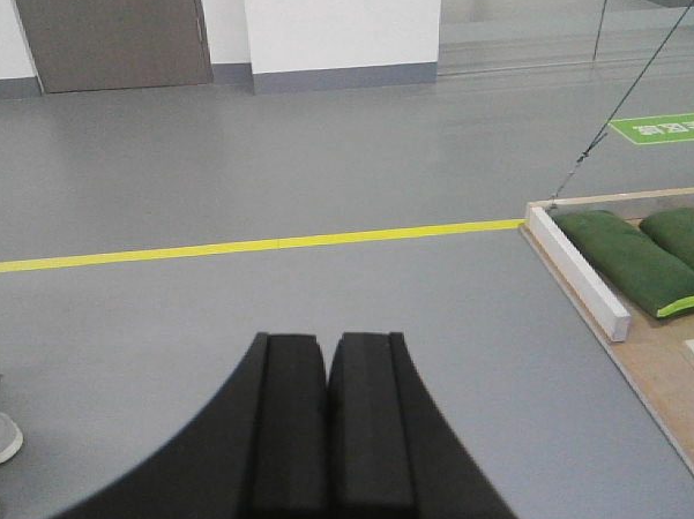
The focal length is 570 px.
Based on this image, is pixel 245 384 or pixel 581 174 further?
pixel 581 174

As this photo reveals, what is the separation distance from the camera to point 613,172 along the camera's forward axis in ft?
6.87

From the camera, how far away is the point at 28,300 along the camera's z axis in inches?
62.32

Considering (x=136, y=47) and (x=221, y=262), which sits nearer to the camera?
(x=221, y=262)

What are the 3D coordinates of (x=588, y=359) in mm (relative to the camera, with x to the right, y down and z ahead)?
(546, 225, 1332)

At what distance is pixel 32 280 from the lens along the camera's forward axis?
1660 millimetres

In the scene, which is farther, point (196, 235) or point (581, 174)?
point (581, 174)

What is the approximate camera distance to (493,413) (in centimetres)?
121.7

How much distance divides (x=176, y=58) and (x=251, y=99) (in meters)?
0.54

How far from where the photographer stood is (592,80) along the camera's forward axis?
9.431 ft

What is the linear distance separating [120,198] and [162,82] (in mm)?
1292

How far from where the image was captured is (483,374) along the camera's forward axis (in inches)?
51.42

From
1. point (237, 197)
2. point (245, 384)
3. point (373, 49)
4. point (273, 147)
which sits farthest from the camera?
point (373, 49)

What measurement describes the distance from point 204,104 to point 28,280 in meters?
1.46

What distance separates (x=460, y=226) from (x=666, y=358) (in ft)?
2.27

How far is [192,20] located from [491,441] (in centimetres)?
261.3

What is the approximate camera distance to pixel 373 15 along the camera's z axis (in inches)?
108.45

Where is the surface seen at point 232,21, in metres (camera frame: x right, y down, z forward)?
(-0.600, -1.253, 2.931)

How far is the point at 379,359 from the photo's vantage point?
0.403 feet

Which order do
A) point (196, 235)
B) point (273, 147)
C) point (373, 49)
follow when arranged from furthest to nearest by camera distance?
point (373, 49) > point (273, 147) > point (196, 235)

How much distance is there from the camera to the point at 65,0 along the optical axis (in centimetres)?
279.6

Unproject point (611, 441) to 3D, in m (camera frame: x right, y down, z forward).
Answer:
(0.514, 0.353, 1.155)

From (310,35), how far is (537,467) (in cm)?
231.2
